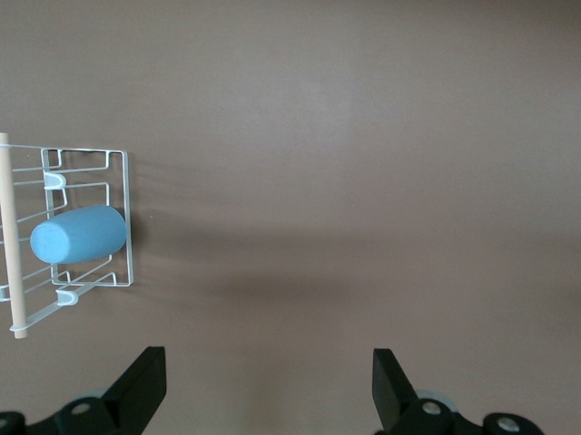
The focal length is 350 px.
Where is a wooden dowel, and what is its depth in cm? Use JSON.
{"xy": [11, 236], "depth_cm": 41.9}
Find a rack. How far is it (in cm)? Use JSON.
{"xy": [124, 218], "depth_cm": 58.7}
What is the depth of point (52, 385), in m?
0.65
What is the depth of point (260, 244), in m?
0.60
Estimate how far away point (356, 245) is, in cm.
59.6
